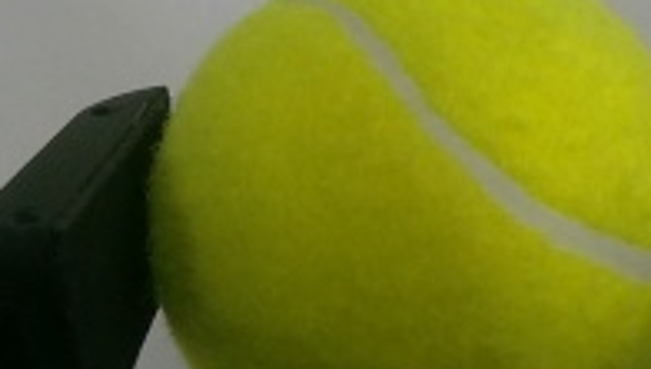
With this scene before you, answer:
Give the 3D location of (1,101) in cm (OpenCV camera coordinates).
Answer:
(-9.6, -2.5, 21.9)

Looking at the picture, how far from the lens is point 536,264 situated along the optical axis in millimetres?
70

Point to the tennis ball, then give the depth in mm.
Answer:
[430,227], 70 mm

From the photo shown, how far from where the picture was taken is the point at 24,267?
0.07 m

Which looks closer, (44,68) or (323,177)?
(323,177)

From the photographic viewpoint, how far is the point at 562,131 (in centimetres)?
7.2

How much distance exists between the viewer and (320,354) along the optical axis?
0.07m

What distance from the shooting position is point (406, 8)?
7.8 cm

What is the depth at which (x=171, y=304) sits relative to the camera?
88mm

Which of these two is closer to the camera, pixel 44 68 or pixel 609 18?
pixel 609 18

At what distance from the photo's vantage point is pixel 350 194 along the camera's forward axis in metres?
0.07

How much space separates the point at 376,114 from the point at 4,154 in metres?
0.18

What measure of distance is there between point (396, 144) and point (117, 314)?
1.52 inches

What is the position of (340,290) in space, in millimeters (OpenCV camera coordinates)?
(2, 10, 72)

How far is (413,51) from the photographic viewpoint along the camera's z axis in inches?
2.93
